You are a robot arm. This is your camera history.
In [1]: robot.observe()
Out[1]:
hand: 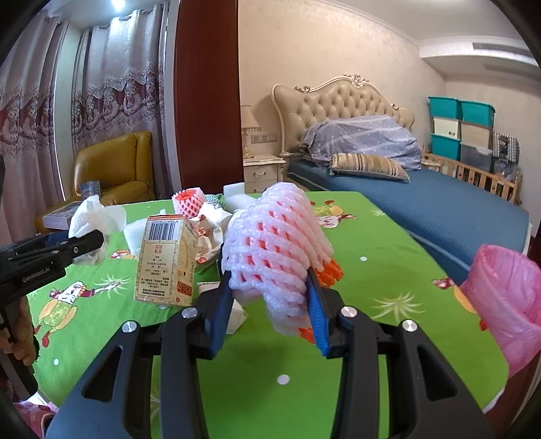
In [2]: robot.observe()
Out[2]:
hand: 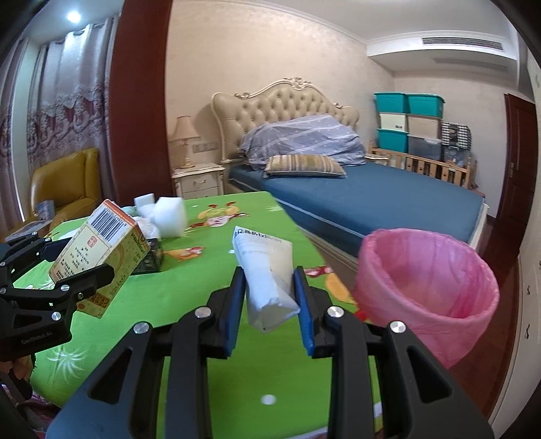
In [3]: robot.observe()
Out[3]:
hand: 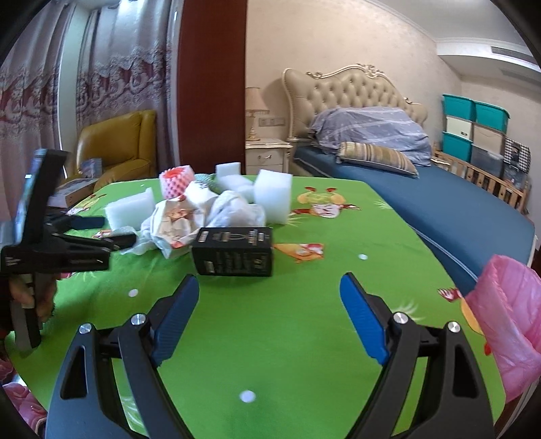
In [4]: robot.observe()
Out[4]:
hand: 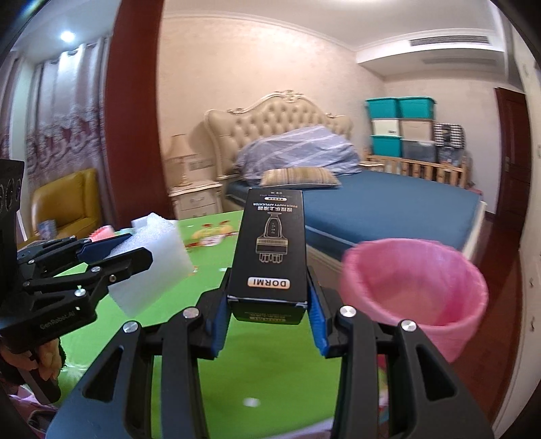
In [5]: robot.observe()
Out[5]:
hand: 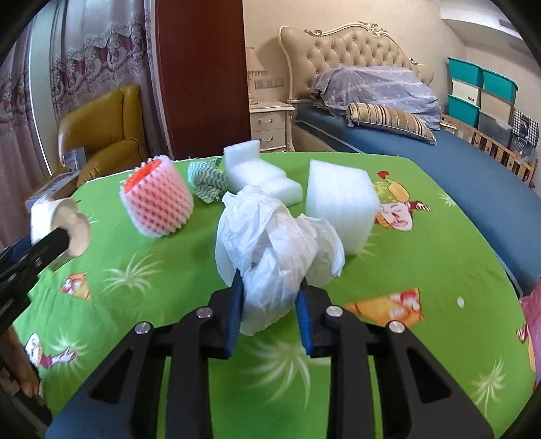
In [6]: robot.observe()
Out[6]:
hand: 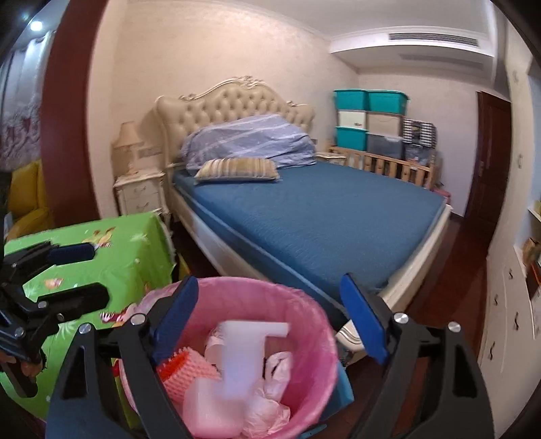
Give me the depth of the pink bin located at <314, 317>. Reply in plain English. From the viewpoint of this photo, the pink bin located at <314, 317> is 21.8 centimeters away.
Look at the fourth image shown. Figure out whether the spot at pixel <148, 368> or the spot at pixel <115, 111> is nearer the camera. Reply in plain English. Measured from the camera, the closer of the spot at pixel <115, 111> and the spot at pixel <148, 368> is the spot at pixel <148, 368>.
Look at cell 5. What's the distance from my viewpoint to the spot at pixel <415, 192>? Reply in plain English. As far as I can tell, the spot at pixel <415, 192> is 26.4 centimeters from the camera.
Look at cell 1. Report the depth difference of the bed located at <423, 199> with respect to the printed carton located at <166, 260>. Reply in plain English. The difference in camera distance, the bed located at <423, 199> minus the printed carton located at <166, 260>, is 69.0 centimeters.
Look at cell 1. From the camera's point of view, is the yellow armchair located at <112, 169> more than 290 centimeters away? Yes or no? No
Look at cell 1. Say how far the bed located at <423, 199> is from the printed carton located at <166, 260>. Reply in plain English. Going straight from the bed located at <423, 199> to the printed carton located at <166, 260> covers 115.0 centimeters.
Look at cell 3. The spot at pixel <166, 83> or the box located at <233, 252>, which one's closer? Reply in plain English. In the depth comparison of the box located at <233, 252> and the spot at pixel <166, 83>, the closer one is the box located at <233, 252>.
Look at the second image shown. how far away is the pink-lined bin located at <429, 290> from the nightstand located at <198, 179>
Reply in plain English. The distance separating the nightstand located at <198, 179> and the pink-lined bin located at <429, 290> is roughly 173.0 centimeters.
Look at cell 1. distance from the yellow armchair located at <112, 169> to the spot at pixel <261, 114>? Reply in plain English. The estimated distance from the spot at pixel <261, 114> to the yellow armchair located at <112, 169> is 145.1 centimeters.
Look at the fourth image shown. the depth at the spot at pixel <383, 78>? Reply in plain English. The spot at pixel <383, 78> has a depth from the camera of 298.5 centimeters.
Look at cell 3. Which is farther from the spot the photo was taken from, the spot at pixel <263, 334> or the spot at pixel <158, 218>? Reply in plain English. Depth comparison of the spot at pixel <263, 334> and the spot at pixel <158, 218>: the farther is the spot at pixel <158, 218>.
